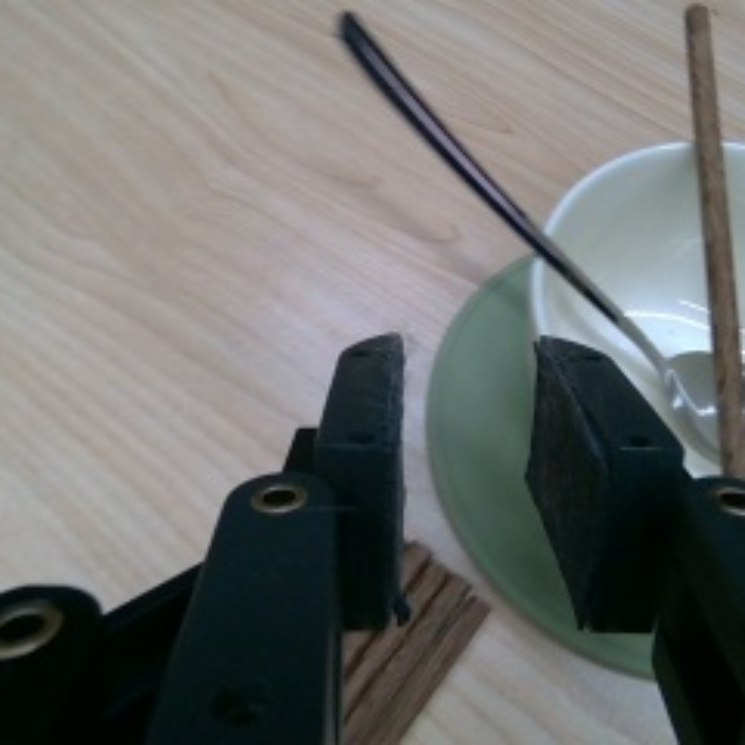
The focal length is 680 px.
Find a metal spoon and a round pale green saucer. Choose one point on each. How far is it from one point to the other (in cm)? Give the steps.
Metal spoon: at (687, 367), depth ≈ 21.3 cm
Round pale green saucer: at (482, 386), depth ≈ 23.3 cm
Gap in the image plane ≈ 6.3 cm
Depth gap = 23.3 - 21.3 = 2.0 cm
Straight-line distance = sqrt(gap in the image plane^2 + depth gap^2) = sqrt(6.3^2 + 2.0^2) = 6.6 cm
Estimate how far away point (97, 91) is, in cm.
29.5
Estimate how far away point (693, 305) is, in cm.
23.1
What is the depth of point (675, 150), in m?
0.198
